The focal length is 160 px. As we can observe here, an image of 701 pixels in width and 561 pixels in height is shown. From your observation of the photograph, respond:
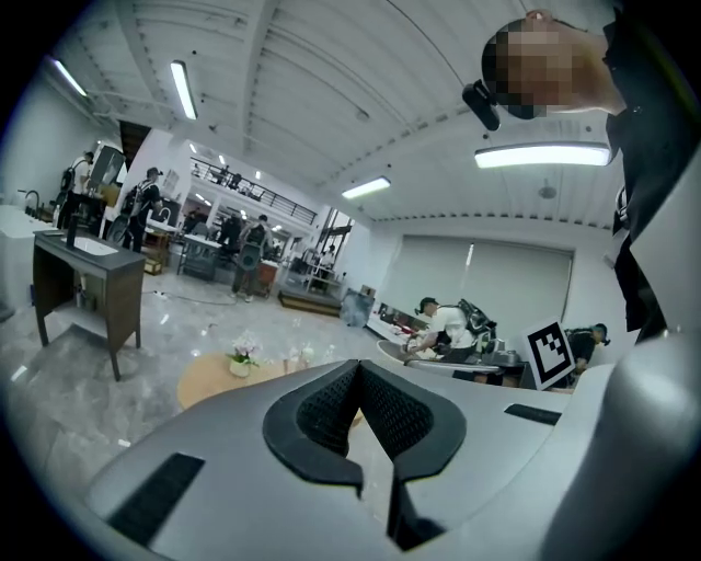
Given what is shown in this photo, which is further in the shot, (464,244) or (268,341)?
(464,244)

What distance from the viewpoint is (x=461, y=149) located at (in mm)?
1375

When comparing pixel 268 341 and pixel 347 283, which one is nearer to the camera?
pixel 268 341

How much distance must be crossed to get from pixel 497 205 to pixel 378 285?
2.918m

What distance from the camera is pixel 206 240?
2607 millimetres

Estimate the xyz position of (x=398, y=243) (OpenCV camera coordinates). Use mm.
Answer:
(1040, -858, 3888)

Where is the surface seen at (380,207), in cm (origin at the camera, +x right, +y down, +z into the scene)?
(59.5, -166.6, 365.7)

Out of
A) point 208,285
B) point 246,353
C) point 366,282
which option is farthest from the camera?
point 366,282

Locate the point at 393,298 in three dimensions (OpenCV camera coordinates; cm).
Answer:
(89.3, 44.3, 375.1)

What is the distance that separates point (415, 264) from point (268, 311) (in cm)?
311.8

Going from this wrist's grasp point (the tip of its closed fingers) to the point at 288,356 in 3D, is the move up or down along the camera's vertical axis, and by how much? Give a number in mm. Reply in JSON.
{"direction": "down", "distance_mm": 830}

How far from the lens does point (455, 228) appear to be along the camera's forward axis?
2.836 metres

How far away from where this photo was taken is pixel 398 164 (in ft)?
6.842

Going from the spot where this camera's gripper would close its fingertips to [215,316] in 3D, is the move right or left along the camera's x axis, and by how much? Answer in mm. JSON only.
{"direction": "left", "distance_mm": 1838}

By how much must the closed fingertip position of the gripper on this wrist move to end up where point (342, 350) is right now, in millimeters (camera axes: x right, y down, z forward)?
(-200, 1023, 2297)

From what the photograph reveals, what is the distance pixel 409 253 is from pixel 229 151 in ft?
14.777

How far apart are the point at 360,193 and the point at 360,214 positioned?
1690 millimetres

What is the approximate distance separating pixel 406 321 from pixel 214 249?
4.149m

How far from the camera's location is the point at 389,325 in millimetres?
3457

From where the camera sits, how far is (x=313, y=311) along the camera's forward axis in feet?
12.360

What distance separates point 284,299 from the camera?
342.6cm

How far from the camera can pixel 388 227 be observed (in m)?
4.241

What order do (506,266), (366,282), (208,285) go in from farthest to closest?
(366,282) → (208,285) → (506,266)

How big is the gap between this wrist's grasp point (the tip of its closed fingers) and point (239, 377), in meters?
0.902

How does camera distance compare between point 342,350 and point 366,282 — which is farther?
point 366,282

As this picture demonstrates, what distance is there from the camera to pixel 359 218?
14.380ft

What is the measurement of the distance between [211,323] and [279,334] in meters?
0.891
